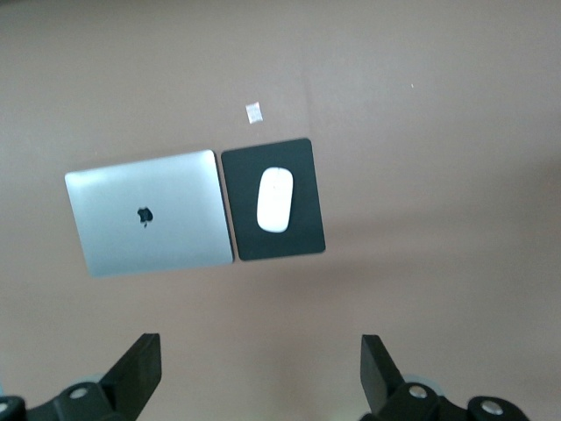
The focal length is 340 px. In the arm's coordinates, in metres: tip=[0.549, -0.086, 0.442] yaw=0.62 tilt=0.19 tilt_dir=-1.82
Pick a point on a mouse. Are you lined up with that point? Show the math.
Mouse: pixel (277, 183)
Going straight down, the gripper lands at: (313, 196)
Gap right in the image ≈ -0.064 m
Gap up in the image ≈ 0.024 m
Image right, in the arm's axes = (cos(yaw), sin(yaw)) = (cos(0.62), sin(0.62)) = (0.814, 0.581)
Image up, in the arm's axes = (-sin(yaw), cos(yaw)) = (-0.581, 0.814)
Move = gap right × image right + gap up × image up = -0.064 × (0.814, 0.581) + 0.024 × (-0.581, 0.814) = (-0.066, -0.018) m
Goal = tip + move = (0.549, -0.086) + (-0.066, -0.018) = (0.483, -0.104) m
Distance to move = √((-0.066)² + (-0.018)²) = 0.068 m
Lined up (within 0.02 m)? 0.068 ≥ 0.02, so no
